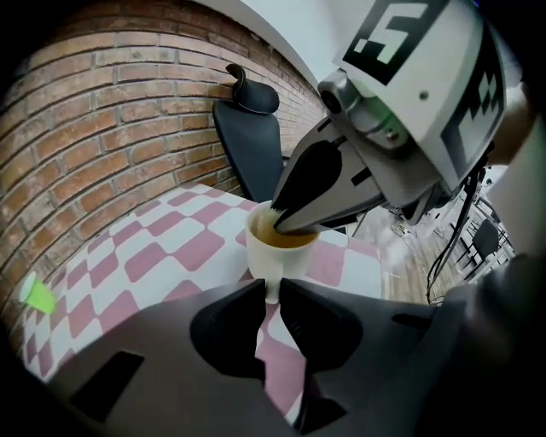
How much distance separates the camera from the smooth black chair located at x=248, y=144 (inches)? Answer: ~16.6 inches
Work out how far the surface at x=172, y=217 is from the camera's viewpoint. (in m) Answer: ~0.275 meters
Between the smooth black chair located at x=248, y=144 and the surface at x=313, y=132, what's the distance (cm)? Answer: ~38.2 centimeters
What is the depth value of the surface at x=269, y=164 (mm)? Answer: ~582 millimeters
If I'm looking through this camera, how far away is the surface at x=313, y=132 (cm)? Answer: ~11.0 centimeters
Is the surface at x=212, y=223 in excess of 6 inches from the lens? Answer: yes
